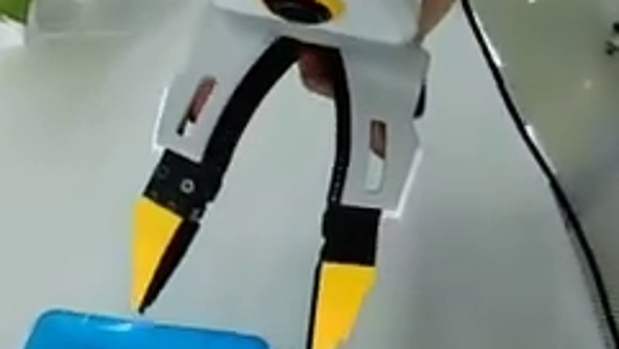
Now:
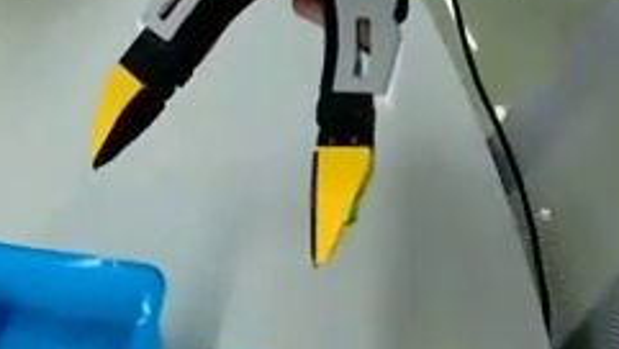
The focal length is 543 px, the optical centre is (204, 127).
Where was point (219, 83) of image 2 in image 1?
[284, 130]
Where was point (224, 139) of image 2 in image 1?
[296, 191]
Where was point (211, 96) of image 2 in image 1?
[278, 144]
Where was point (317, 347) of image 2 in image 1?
out of view
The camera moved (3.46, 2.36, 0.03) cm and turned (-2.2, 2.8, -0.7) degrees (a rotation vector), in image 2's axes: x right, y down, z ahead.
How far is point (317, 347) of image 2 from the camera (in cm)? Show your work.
Match in image 1: out of view, so can't triangulate
Estimated depth ≈ 26.7 cm
